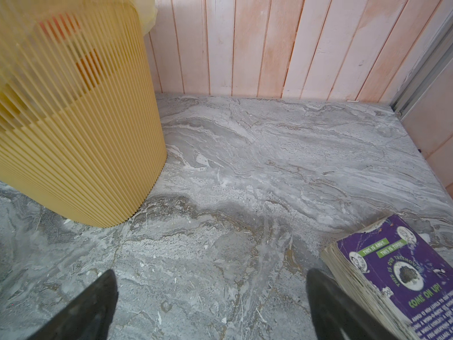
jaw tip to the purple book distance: 28.1 cm
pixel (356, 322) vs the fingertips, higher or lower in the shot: lower
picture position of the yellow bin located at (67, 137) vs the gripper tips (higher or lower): higher
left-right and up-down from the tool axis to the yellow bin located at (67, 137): left 13.3 cm, then up 3.0 cm
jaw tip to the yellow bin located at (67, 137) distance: 17.9 cm
